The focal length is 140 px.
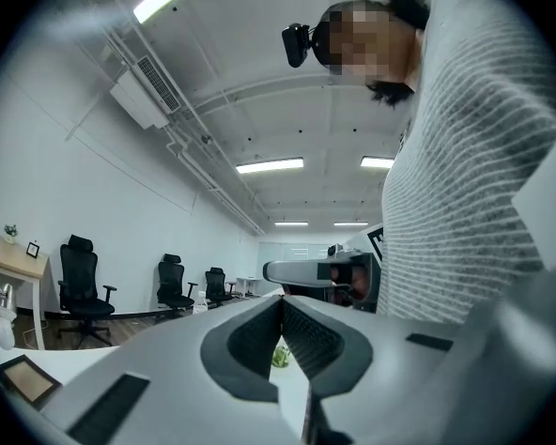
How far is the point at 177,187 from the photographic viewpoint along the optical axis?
8.136ft

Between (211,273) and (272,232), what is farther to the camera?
(272,232)

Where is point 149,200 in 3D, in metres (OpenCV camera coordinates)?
(-2.172, -0.378, 1.911)

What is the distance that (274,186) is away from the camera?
4.20 meters

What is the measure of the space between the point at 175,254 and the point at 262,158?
9.247 ft

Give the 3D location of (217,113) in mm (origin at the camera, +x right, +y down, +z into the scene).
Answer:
(-1083, -1962, 2058)

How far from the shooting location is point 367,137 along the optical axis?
2.31m

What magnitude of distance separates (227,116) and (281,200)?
319.3 cm

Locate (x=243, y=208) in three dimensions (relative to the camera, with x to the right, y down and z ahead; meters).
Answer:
(-1.119, -0.446, 4.544)

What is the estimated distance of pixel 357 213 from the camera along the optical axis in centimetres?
526.6

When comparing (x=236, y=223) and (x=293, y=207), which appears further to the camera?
(x=293, y=207)

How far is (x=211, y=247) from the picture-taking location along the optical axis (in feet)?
11.23

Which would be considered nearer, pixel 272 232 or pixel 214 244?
pixel 214 244

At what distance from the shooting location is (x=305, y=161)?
10.397ft

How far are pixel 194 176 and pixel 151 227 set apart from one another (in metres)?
1.51

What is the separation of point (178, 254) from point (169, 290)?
2.432ft

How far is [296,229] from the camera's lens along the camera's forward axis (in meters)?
5.65

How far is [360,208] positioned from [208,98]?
562.0 cm

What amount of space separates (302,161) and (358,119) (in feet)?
4.44

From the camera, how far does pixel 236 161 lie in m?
3.29

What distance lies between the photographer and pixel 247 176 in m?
3.76

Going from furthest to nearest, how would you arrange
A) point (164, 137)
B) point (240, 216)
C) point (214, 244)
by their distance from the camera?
point (240, 216) → point (214, 244) → point (164, 137)

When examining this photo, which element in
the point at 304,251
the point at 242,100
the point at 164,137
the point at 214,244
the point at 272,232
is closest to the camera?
the point at 242,100
